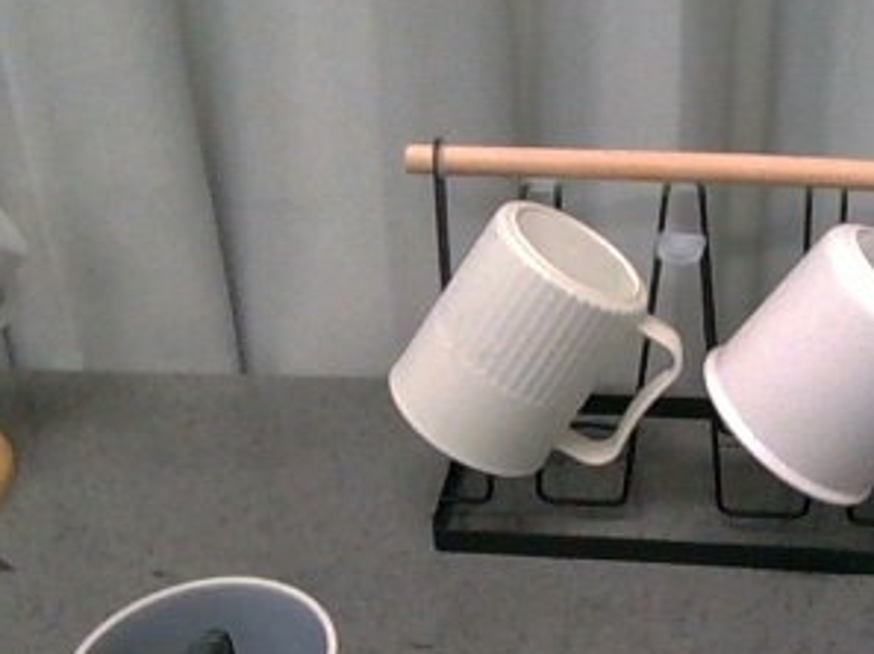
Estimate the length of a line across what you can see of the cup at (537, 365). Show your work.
Real size ≈ 11.5 cm
Edges: (471, 464), (617, 250)
Size in the image = √((617 - 471)² + (464 - 250)²) = 259 px
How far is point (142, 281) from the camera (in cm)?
67.8
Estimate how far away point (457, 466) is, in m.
0.600
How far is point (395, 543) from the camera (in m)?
0.570
